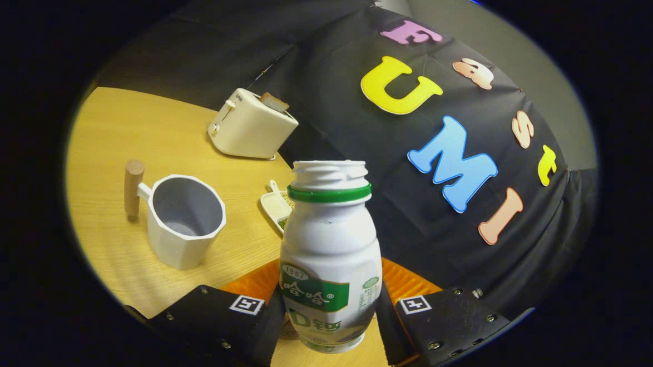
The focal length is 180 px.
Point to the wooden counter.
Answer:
(156,139)

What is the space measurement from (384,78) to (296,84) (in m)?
0.418

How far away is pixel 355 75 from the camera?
26.19 inches

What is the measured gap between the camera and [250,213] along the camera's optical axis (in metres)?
0.338

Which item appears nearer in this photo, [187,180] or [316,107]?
[187,180]

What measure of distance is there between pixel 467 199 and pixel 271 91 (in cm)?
106.0

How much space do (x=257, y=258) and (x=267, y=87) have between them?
0.944 m

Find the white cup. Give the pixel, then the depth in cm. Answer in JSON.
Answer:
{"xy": [183, 220], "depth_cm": 18.0}

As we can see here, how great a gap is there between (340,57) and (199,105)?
0.696 metres

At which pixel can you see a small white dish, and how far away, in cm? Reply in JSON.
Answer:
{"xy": [276, 205], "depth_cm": 40.6}

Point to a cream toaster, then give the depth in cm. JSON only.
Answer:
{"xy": [251, 125], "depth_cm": 39.9}

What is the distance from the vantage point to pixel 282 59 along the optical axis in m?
0.791

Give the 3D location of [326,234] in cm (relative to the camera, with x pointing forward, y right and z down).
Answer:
(7.4, 0.0, 2.5)

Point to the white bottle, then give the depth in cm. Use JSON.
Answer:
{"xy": [331, 256], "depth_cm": 7.2}

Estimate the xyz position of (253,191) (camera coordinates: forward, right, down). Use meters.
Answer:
(0.405, -0.172, 0.020)

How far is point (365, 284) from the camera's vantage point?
7.4 cm

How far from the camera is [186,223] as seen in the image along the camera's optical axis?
18.3 cm

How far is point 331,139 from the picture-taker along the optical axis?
2.299 ft

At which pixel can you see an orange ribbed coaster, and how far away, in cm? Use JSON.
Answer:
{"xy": [407, 281], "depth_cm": 8.6}

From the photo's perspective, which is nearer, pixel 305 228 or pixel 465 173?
pixel 305 228

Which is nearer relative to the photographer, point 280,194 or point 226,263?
point 226,263

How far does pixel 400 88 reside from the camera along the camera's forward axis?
60.5 centimetres

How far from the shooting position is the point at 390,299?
7.2 cm
